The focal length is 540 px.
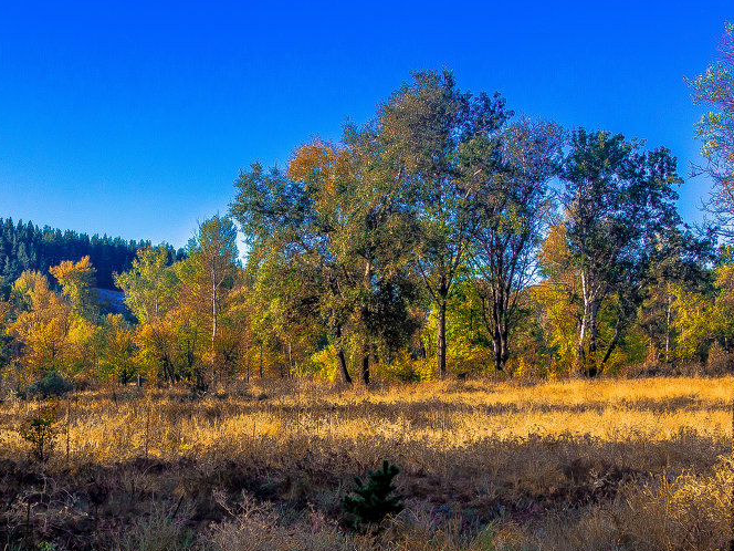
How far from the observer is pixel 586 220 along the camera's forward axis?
975 inches

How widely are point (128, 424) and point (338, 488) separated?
622 centimetres

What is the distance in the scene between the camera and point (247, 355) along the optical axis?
33956 mm

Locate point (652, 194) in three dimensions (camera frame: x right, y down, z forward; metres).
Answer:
(11.29, -3.37, 24.82)

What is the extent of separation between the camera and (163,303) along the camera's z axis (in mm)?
41851

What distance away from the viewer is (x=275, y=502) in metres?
7.11

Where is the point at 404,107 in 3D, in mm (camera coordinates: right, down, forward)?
(1344, -7093, 23319)

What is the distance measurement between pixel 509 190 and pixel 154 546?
67.3 feet

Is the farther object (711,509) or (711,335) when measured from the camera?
(711,335)

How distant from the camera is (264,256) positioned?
850 inches

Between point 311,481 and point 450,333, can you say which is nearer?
point 311,481

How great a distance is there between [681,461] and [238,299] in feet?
93.2

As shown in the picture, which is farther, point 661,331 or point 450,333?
point 661,331

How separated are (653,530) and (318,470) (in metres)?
4.27

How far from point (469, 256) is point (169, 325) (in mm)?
13566

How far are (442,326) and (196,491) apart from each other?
1775 centimetres

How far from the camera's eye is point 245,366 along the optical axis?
3600 cm

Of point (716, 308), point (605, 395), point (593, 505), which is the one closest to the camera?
point (593, 505)

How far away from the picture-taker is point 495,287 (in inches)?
1026

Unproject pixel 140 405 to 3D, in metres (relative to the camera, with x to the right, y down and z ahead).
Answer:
(-6.87, 3.95, 15.25)

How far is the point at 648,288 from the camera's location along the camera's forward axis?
85.0ft

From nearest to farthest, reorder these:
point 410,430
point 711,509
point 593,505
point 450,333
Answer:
point 711,509 < point 593,505 < point 410,430 < point 450,333

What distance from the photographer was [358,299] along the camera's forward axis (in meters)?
21.1
